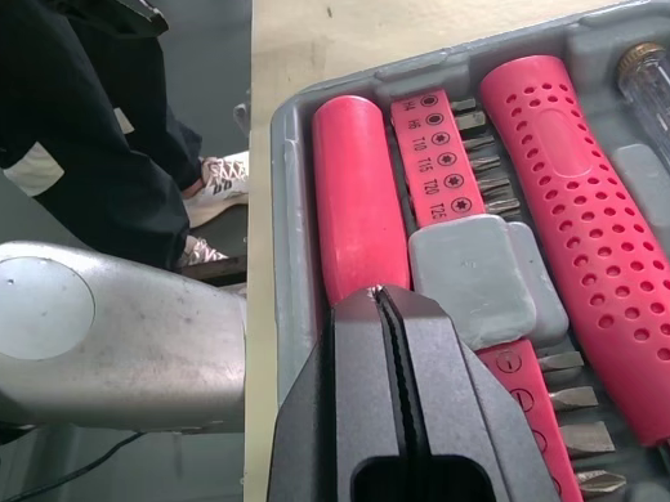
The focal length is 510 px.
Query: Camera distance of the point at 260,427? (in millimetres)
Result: 116
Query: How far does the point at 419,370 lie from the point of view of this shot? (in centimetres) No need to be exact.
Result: 7
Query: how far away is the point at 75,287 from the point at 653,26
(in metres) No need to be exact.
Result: 0.26
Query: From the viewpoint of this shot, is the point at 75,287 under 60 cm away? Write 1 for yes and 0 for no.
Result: 1
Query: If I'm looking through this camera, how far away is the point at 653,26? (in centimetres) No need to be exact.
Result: 14
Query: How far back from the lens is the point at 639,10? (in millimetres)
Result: 137
